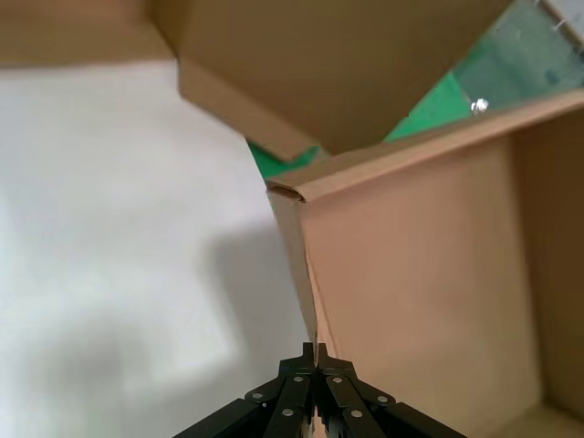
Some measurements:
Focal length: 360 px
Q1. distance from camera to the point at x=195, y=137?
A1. 334 mm

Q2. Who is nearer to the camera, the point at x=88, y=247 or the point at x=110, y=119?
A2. The point at x=88, y=247

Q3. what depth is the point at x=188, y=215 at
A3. 291 mm

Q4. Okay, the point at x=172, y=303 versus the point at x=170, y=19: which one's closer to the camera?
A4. The point at x=172, y=303

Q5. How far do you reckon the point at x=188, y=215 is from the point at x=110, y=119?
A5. 105 mm

